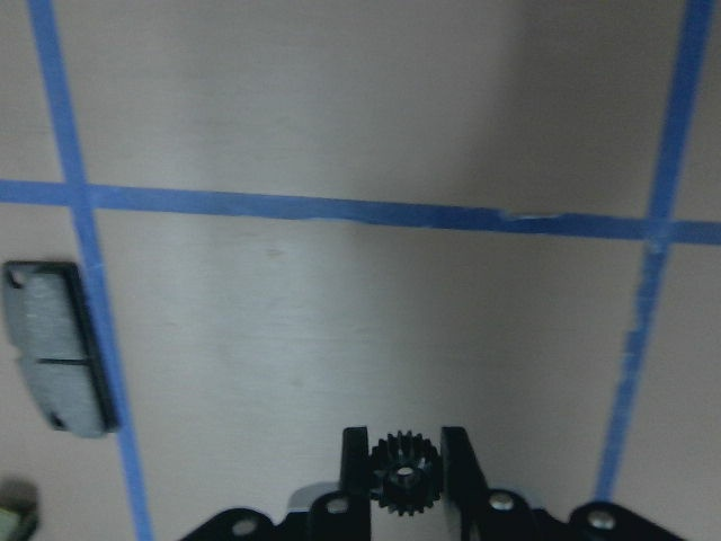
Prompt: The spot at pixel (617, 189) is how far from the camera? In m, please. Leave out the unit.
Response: 0.210

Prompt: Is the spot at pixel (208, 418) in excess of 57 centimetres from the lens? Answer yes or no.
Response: no

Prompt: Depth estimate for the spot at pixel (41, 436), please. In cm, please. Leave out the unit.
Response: 26.7

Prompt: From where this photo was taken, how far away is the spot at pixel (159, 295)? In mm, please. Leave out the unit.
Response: 235

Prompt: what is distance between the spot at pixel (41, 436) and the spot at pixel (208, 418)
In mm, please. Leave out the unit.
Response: 90

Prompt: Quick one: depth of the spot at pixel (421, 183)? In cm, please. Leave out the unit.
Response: 21.2

